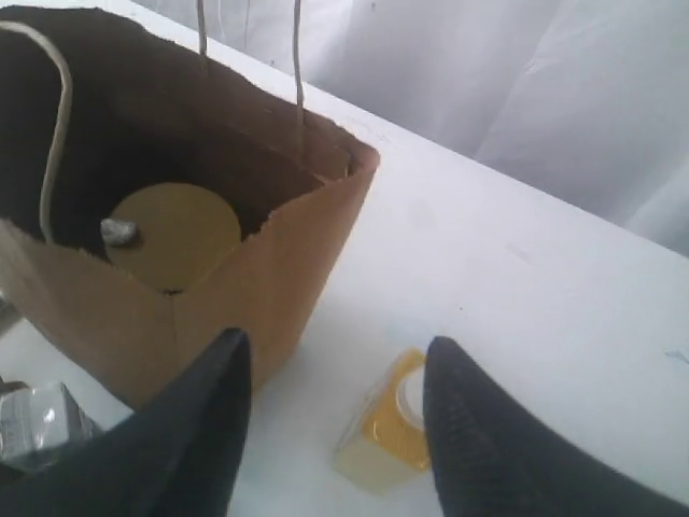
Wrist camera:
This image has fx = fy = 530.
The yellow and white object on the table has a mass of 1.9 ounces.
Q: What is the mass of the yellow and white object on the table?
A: 1.9 ounces
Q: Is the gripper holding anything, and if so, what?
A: nothing that can be seen between its fingers
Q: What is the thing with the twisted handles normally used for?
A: carrying shopping or other goods
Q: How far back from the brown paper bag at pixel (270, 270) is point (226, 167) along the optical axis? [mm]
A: 110
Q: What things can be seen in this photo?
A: a brown paper bag with handles, a yellow and white object, a clear or silvery block-like object, dark gripper fingers, a white surface
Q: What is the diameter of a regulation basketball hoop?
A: 18 inches (about 46 cm)
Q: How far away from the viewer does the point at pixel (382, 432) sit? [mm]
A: 366
